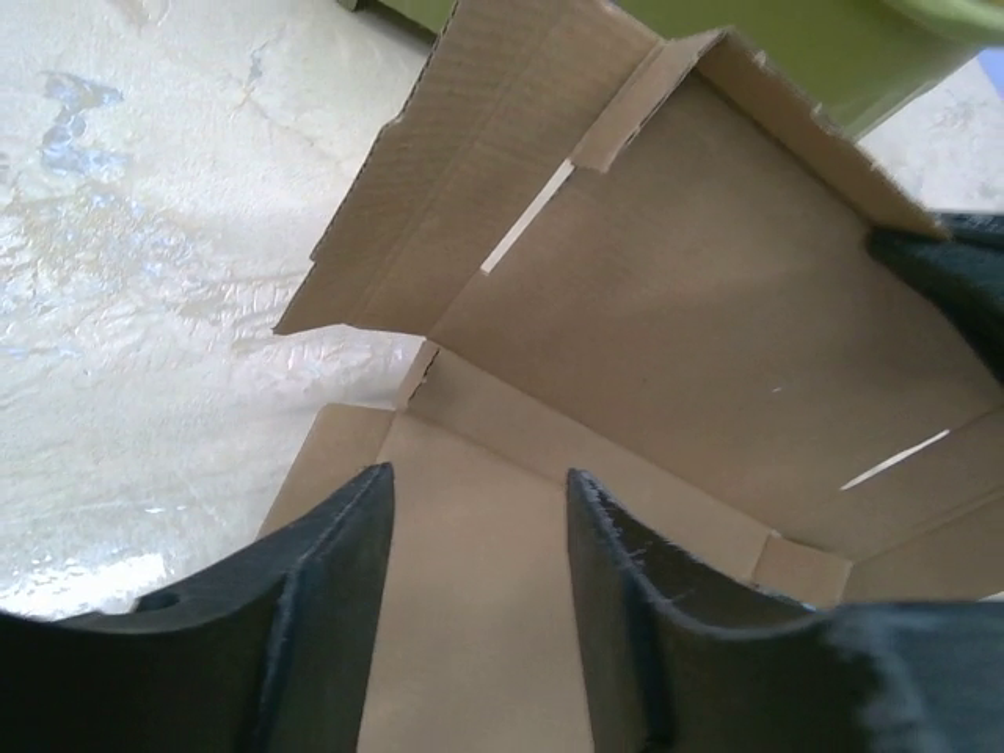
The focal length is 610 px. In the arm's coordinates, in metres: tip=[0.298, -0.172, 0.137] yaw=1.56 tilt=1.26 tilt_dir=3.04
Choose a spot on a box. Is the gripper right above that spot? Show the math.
Box: at (615, 223)
Where the gripper would land: (401, 550)
Offset right in the picture ≈ 0.043 m
Offset up in the picture ≈ 0.088 m
Picture right, in the arm's axes = (cos(yaw), sin(yaw)) = (cos(1.56), sin(1.56)) = (0.011, 1.000)
Picture up, in the arm's axes = (-sin(yaw), cos(yaw)) = (-1.000, 0.011)
Move = offset right · picture right + offset up · picture up = 0.043 · (0.011, 1.000) + 0.088 · (-1.000, 0.011) = (-0.088, 0.044) m
New position = tip + move = (0.298, -0.172) + (-0.088, 0.044) = (0.210, -0.128) m
Distance to move = √((-0.088)² + 0.044²) = 0.098 m
Lined up (within 0.02 m)? 0.098 ≥ 0.02, so no
